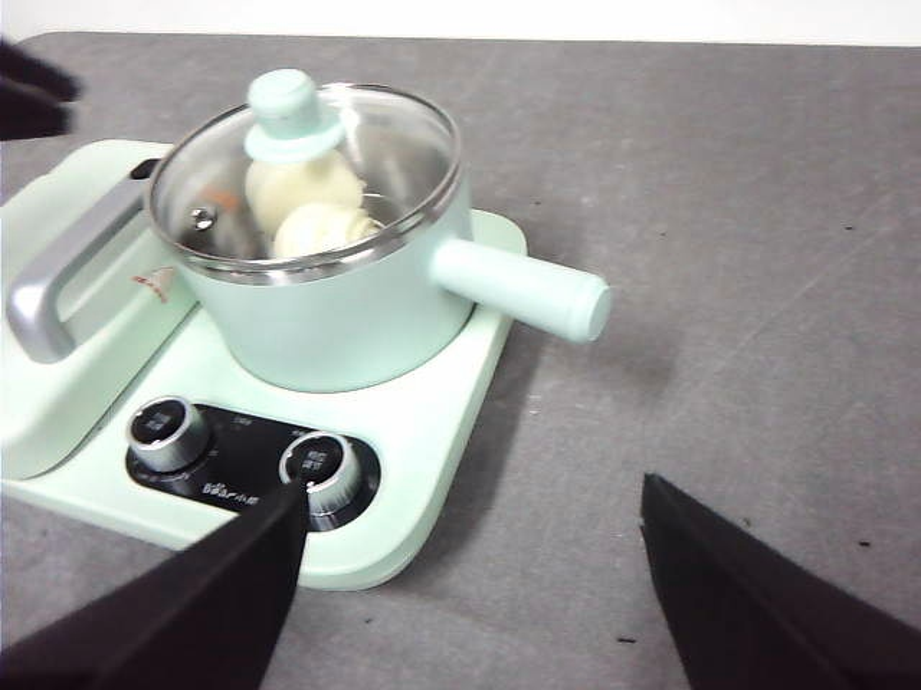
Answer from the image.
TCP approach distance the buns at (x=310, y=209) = 24 centimeters
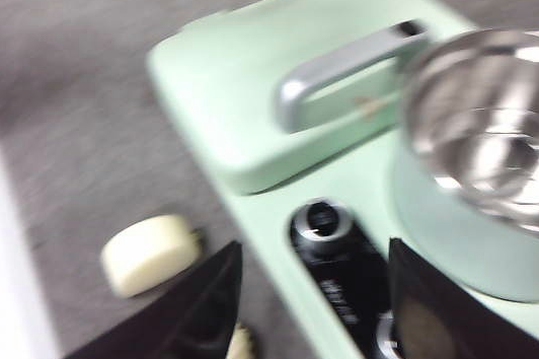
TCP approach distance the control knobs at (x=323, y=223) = 15 centimeters
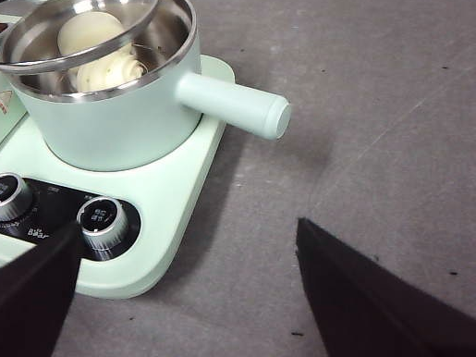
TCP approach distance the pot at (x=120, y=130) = 19 centimeters
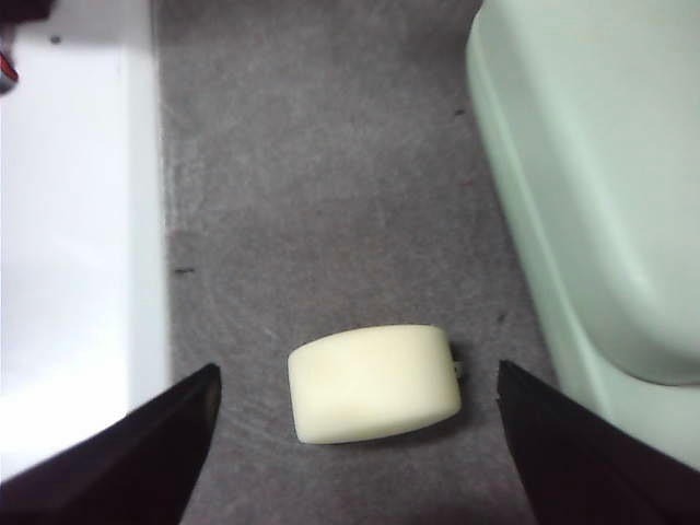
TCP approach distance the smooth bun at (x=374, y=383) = 3 centimeters
